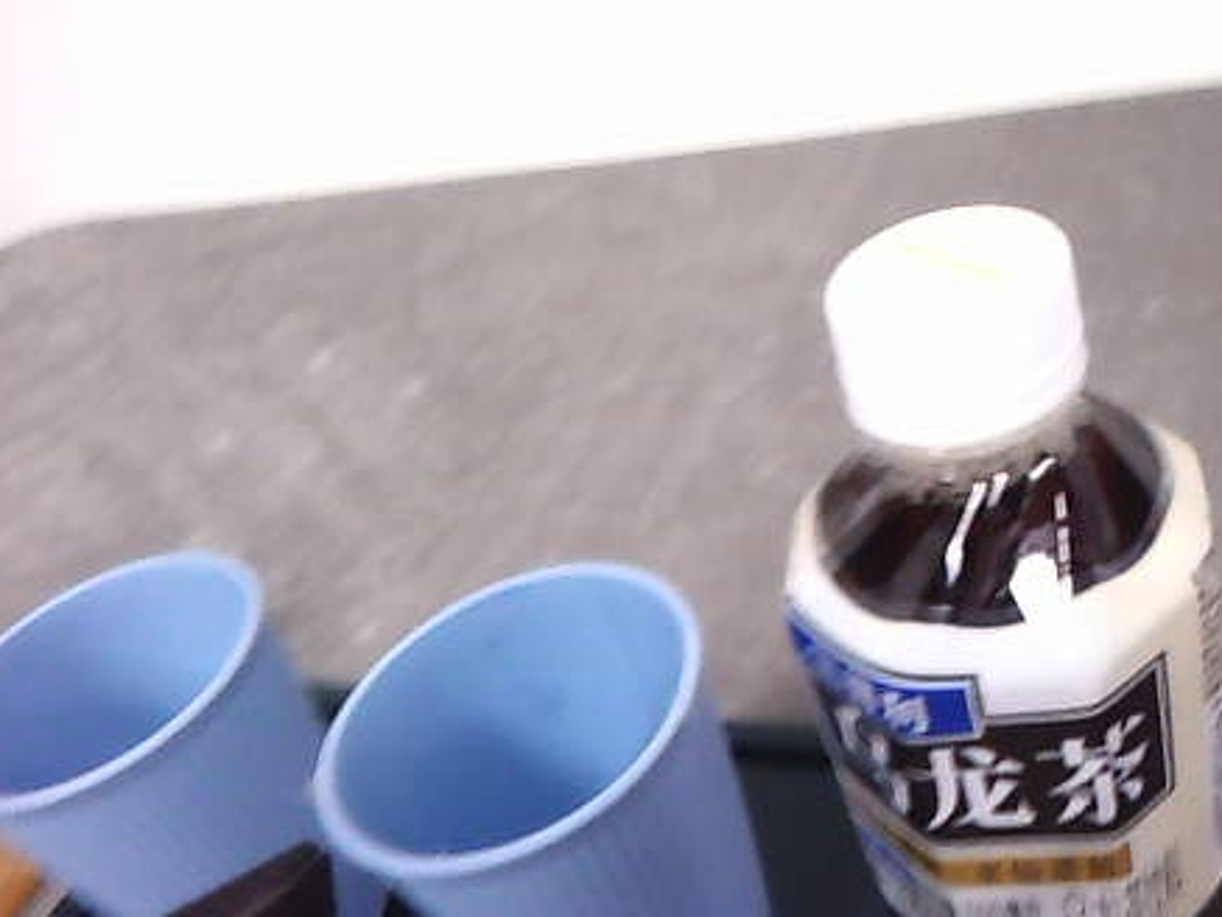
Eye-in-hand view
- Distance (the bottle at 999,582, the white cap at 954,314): 0.034 m.
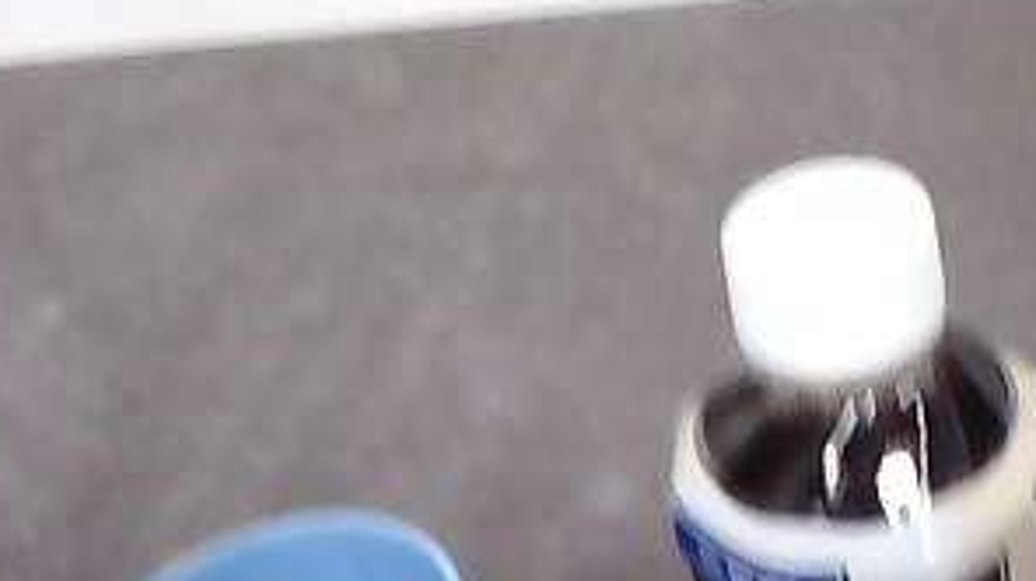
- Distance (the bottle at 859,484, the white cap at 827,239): 0.034 m.
